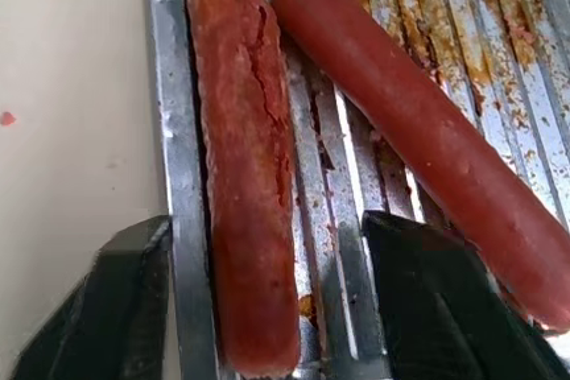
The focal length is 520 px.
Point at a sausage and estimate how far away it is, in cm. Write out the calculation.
Pixel: (524, 246)
Edge pixels: (410, 167), (466, 119)
Size in pixels = sqrt((466 - 410)^2 + (167 - 119)^2) = 74 px
True size ≈ 1.6 cm
Depth = focal length * true size / size in pixels = 520 * 1.6 / 74 = 11.2 cm
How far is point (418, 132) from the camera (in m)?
0.118
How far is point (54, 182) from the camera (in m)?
0.137
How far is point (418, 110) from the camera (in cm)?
11.9
